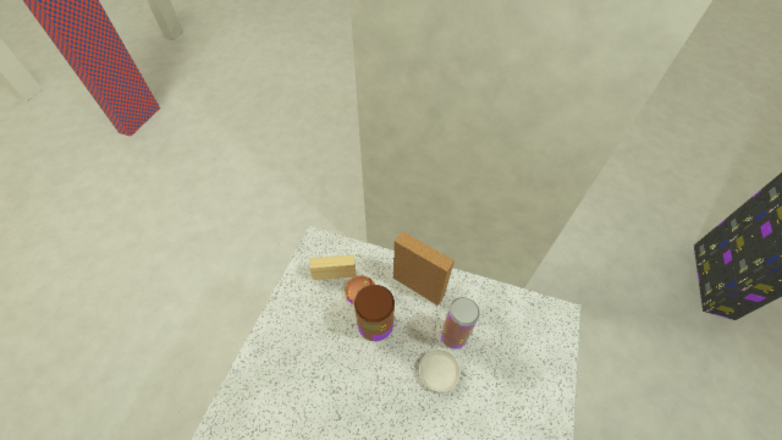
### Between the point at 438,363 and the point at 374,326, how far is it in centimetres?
approximately 15cm

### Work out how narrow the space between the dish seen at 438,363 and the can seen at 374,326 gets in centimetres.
approximately 8cm

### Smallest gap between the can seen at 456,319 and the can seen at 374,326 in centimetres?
approximately 10cm

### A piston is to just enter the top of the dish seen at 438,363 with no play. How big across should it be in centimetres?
approximately 7cm

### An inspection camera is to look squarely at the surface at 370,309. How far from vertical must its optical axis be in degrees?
approximately 0°

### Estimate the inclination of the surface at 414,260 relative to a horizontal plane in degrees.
approximately 89°

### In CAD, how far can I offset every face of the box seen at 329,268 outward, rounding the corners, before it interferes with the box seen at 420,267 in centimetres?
approximately 8cm

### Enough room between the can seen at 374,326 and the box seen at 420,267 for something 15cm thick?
no

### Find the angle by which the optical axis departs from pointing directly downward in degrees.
approximately 36°

